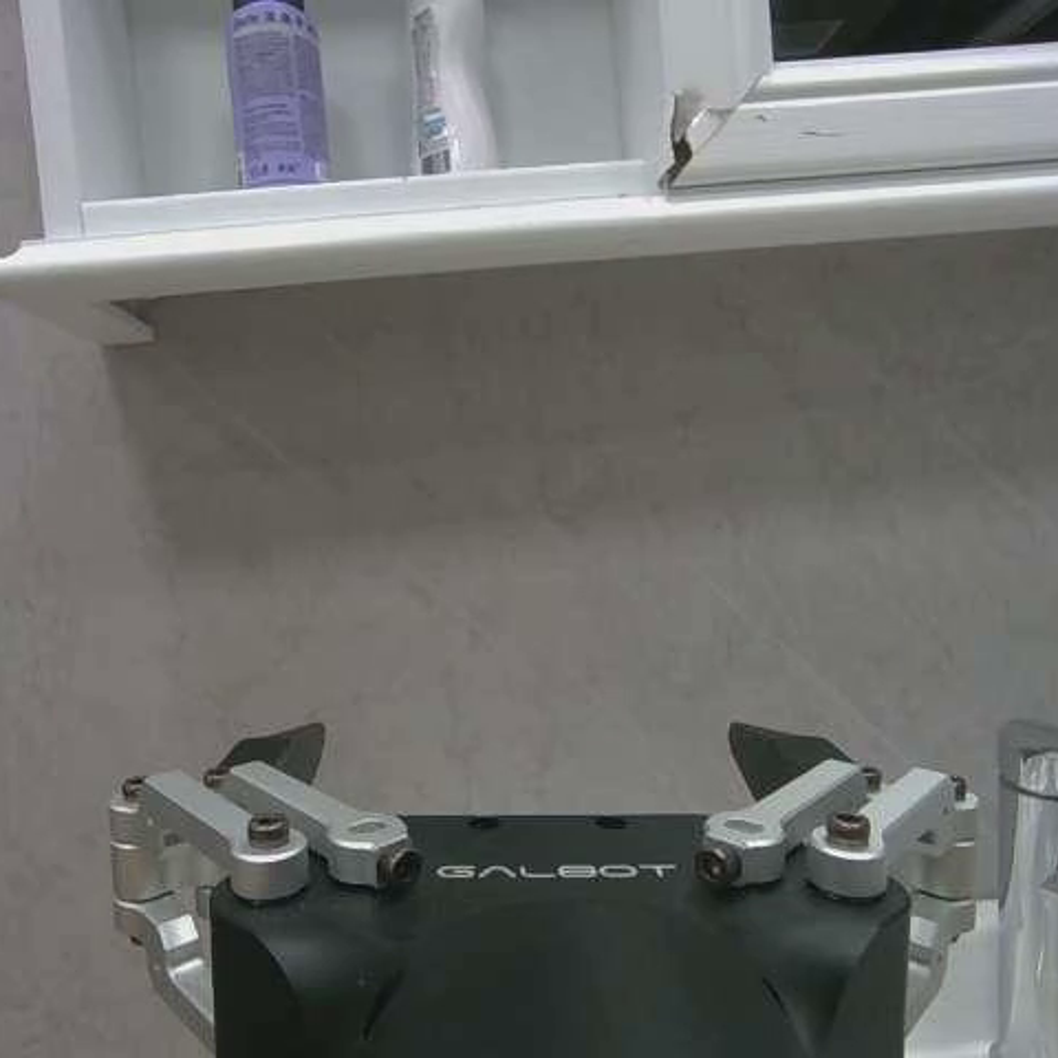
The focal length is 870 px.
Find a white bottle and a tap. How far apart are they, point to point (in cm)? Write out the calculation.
White bottle: pixel (439, 137), depth: about 43.5 cm
Tap: pixel (1056, 891), depth: about 41.3 cm
Offset in the image plane: about 47.7 cm
Depth offset = 43.5 - 41.3 = 2.2 cm
Straight-line distance = sqrt(offset in the image plane^2 + depth offset^2) = sqrt(47.7^2 + 2.2^2) = 47.8 cm
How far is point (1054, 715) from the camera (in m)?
0.512
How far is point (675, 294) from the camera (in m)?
0.495
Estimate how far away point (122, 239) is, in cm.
37.2
